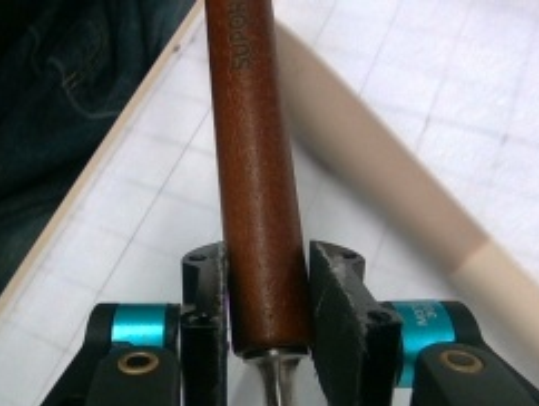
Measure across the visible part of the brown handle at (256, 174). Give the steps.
Real size ≈ 1.4 cm
Endpoints: (221, 178), (292, 172)
Size in pixels = √((292 - 221)² + (178 - 172)²) = 71 px
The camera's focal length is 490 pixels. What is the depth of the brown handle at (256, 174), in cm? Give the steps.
Depth = focal length × real size / size in pixels = 490 × 1.4 / 71 = 9.7 cm
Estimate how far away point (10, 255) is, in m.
0.253
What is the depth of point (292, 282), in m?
0.090
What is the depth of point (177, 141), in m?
0.170
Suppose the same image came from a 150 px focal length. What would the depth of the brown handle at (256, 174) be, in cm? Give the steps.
Depth = focal length × real size / size in pixels = 150 × 1.4 / 71 = 3.0 cm
